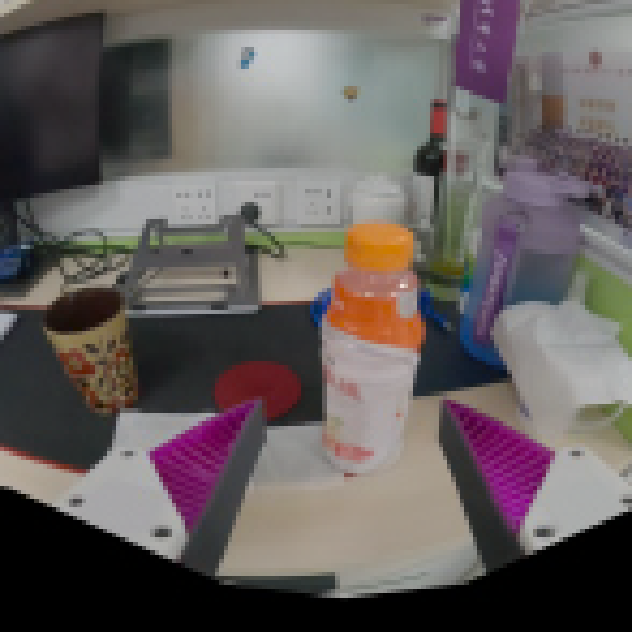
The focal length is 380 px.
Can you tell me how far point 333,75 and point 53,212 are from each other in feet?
2.041

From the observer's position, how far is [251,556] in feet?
0.735

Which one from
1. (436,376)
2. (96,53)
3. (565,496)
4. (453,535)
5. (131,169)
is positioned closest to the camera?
(565,496)

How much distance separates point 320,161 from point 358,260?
516 mm

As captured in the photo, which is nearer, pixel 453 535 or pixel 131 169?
pixel 453 535

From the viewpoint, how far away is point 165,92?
0.550 metres

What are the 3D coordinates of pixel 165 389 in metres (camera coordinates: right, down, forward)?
(-0.157, 0.081, 0.367)

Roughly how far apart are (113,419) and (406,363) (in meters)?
0.282

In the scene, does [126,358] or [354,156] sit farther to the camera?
[354,156]

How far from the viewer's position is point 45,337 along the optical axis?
41.7 cm

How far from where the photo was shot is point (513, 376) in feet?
0.957

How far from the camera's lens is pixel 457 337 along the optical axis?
449mm

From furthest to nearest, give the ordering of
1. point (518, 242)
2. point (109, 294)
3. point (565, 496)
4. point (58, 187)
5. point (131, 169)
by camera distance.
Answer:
point (131, 169)
point (58, 187)
point (109, 294)
point (518, 242)
point (565, 496)

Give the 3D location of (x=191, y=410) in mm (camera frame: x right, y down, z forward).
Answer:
(-122, 95, 346)

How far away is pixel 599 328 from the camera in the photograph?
269mm

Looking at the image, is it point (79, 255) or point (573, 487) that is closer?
point (573, 487)

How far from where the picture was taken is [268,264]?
630mm

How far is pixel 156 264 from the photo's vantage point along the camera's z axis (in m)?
0.536

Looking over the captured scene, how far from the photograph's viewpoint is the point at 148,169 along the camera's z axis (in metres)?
0.624

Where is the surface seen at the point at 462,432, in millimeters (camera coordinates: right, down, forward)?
(48, 41, 117)

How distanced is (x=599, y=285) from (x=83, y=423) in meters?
0.535

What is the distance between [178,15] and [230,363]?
0.592 m

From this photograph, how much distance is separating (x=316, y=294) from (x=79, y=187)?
1.540ft
